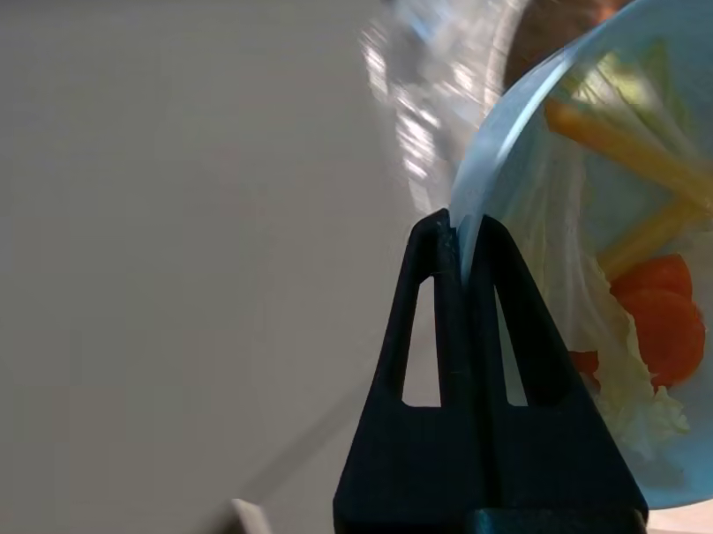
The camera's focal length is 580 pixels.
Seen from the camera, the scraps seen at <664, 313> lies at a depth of 0.15 m.
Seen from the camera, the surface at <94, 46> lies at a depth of 0.30 m.
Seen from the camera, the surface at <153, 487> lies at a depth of 0.29 m.
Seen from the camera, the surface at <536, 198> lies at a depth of 0.14 m.
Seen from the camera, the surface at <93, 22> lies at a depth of 0.30 m.
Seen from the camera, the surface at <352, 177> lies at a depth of 0.45 m.
